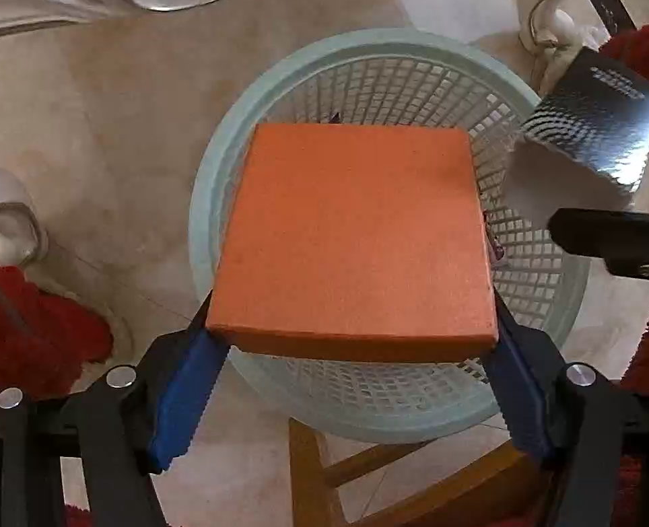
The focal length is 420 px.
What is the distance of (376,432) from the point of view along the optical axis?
0.22m

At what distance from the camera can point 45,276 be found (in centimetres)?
39.9

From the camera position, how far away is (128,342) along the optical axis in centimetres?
43.6

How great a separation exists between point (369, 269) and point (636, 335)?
63.8 cm

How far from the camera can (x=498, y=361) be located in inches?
3.54

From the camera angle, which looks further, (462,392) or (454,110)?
(454,110)

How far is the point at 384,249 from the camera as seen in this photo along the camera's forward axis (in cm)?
10.0

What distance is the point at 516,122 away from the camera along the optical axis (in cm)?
25.0

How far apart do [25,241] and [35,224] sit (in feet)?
0.07

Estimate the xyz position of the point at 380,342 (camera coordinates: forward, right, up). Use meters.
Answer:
(0.091, 0.012, -0.018)

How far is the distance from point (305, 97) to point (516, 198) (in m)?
0.17

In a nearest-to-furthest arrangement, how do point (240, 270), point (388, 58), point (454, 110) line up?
point (240, 270), point (388, 58), point (454, 110)

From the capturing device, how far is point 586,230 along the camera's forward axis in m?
0.10

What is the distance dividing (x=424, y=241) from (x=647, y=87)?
102 millimetres

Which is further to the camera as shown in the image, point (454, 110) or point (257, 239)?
point (454, 110)

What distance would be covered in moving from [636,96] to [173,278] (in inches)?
17.38

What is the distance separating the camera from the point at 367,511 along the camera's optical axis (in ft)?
1.57

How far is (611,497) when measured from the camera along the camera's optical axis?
44 millimetres

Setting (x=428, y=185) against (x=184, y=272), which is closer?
(x=428, y=185)

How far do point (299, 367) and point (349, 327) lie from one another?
164 mm

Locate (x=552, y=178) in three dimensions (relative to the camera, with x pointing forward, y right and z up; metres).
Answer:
(0.105, 0.066, 0.023)

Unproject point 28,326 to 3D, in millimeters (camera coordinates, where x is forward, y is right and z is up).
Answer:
(272, -239, -62)

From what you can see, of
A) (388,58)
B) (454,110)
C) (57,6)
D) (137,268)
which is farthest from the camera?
(137,268)
